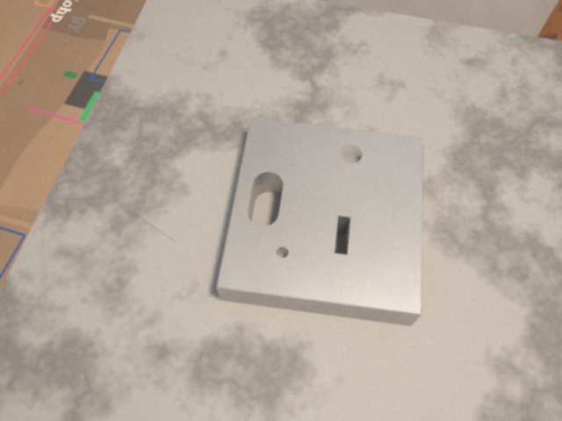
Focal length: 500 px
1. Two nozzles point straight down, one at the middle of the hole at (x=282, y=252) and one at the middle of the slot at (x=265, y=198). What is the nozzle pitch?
approximately 1.2 inches
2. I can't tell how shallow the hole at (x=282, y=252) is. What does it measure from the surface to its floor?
approximately 0.4 inches
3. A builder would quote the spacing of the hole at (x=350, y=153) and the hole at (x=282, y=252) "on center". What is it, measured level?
approximately 2.7 inches
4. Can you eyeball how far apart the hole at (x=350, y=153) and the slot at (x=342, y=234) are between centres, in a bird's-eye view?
approximately 1.9 inches
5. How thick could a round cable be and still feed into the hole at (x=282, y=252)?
approximately 0.2 inches
